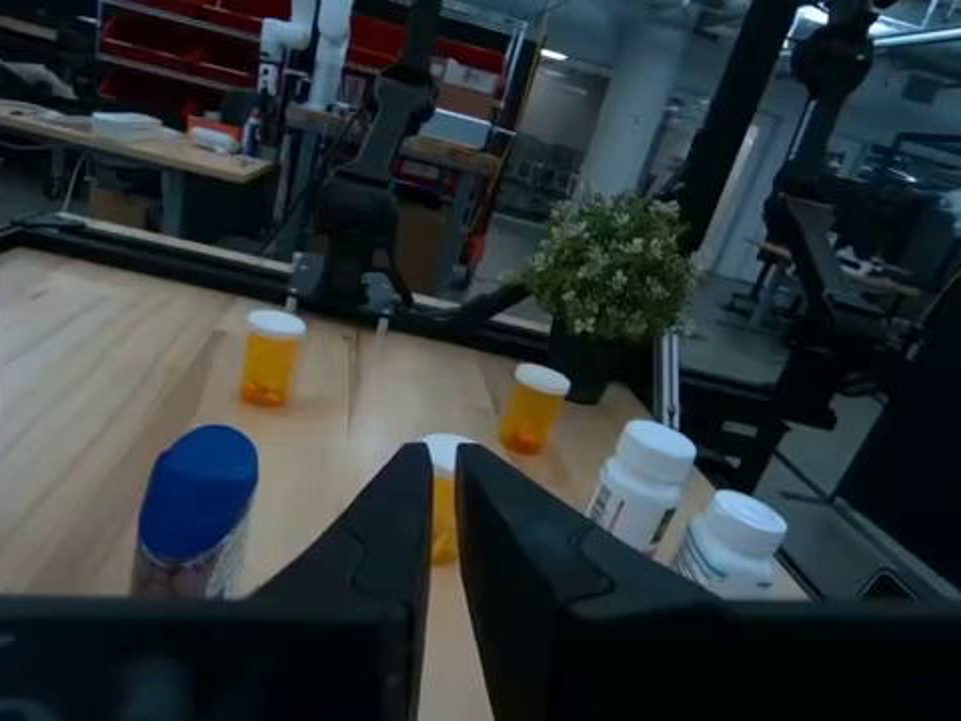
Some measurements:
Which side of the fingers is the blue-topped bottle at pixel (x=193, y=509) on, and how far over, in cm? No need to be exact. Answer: Approximately 9 cm to the left.
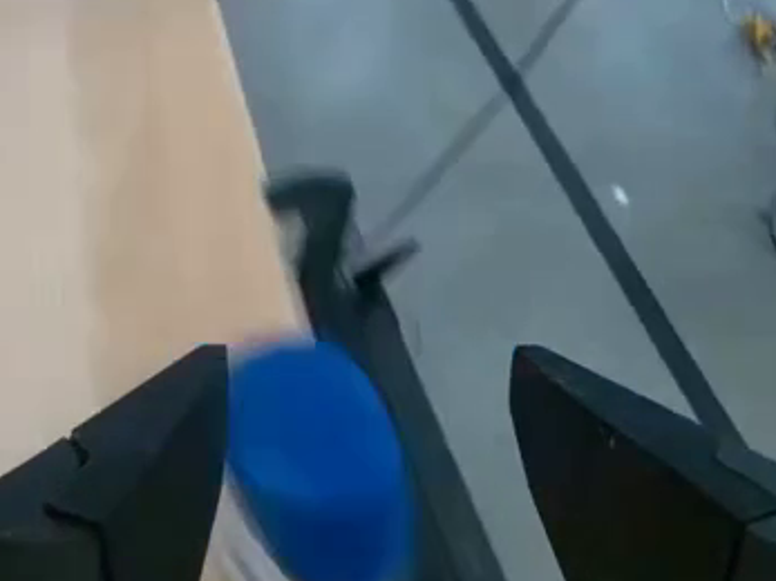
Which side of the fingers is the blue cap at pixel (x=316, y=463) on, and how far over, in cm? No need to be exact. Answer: Approximately 1 cm to the left.
